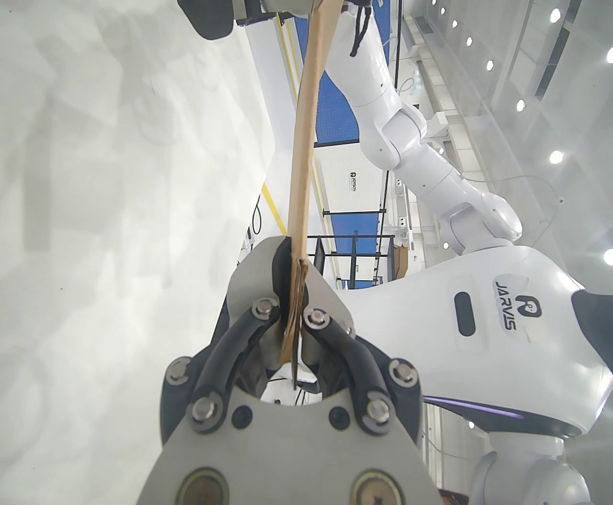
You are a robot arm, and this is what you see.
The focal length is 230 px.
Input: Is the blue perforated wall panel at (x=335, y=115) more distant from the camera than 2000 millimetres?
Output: Yes.
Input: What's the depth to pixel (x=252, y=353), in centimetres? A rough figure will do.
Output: About 8 centimetres.
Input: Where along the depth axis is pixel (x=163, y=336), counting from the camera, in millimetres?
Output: About 287 millimetres.
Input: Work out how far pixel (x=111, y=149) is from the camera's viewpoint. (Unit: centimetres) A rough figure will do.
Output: About 22 centimetres.
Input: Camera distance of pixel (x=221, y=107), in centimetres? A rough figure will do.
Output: About 39 centimetres.
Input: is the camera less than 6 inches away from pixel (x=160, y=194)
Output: No.
